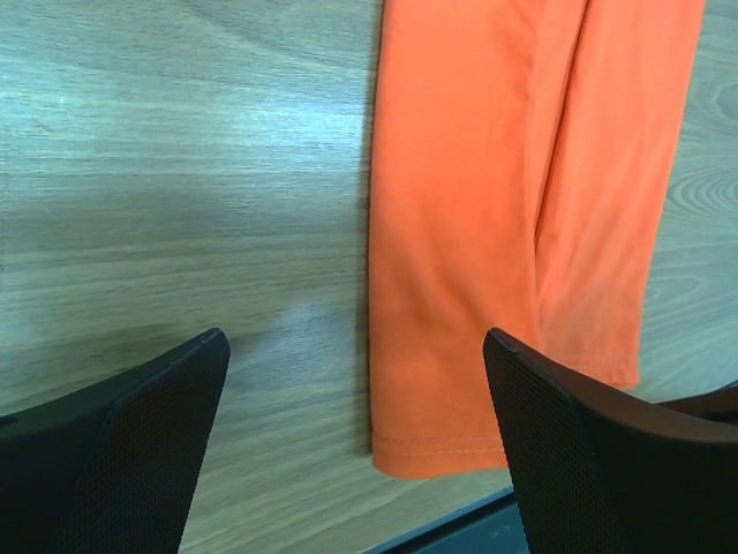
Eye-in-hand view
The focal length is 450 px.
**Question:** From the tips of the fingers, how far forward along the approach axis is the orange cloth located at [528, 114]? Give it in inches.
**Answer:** about 5.1 inches

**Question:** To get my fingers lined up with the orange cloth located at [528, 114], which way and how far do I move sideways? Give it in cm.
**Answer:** 8.6 centimetres right

